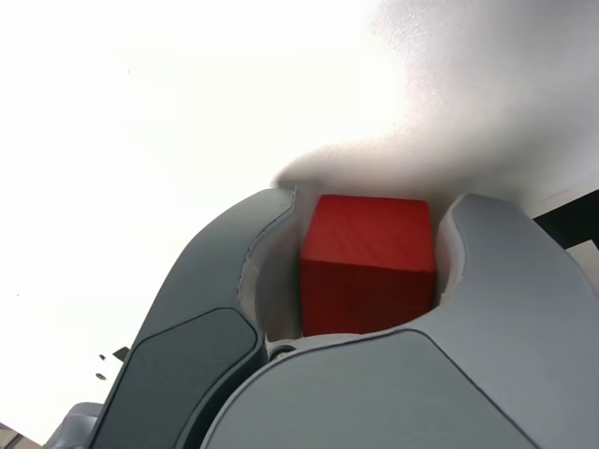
(1) Okay, the surface at column 192, row 208 versus the surface at column 446, row 373: which one's closer to the camera? Answer in a sentence.
Solution: The surface at column 446, row 373 is in front.
(2) Is the surface at column 300, row 79 or the surface at column 530, row 342 the nearer one? Answer in a sentence.
Solution: It's the surface at column 530, row 342.
(3) Give me the depth of the surface at column 416, row 217. Tell me briefly.
Solution: 121 millimetres from the camera.
(4) What's the distance between the surface at column 416, row 217 and the surface at column 539, row 77? Tell me briefly.
Solution: About 52 millimetres apart.
